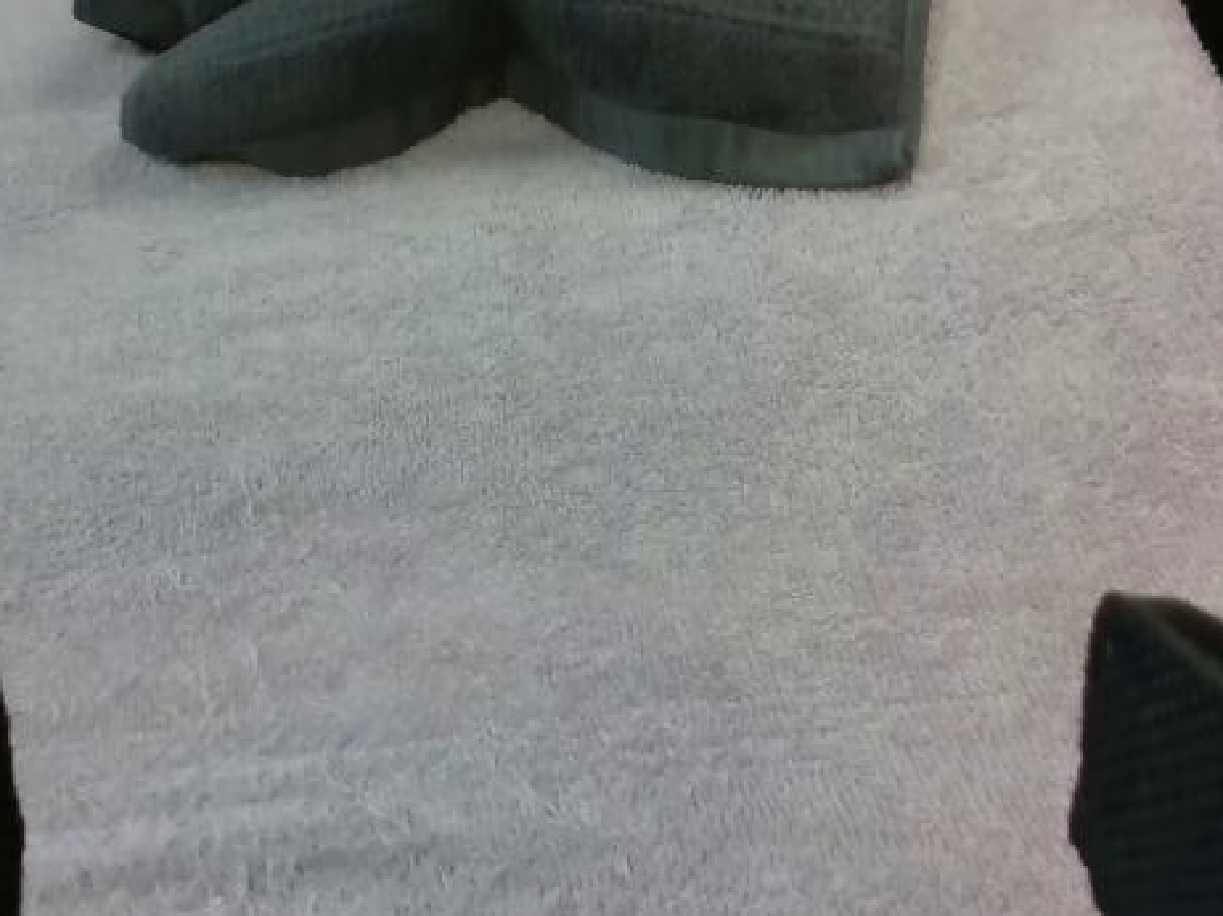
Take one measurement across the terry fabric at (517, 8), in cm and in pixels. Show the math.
Physical span ≈ 21.7 cm
Opposite edges: (252, 2), (924, 18)
Span in the image = sqrt((924 - 252)^2 + (18 - 2)^2) = 672 px
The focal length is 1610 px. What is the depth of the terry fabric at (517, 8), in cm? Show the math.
Depth = focal length * physical span / span in the image = 1610 * 21.7 / 672 = 52.0 cm
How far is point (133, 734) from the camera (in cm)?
39.4
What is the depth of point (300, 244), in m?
0.507
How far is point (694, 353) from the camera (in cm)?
43.4
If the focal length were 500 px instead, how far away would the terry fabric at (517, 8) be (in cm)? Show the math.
Depth = focal length * physical span / span in the image = 500 * 21.7 / 672 = 16.1 cm
